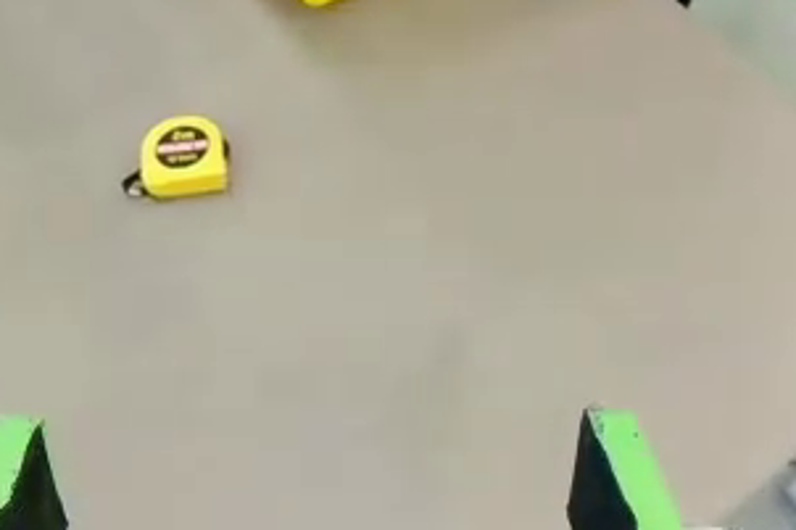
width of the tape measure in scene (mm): 63
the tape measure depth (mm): 668
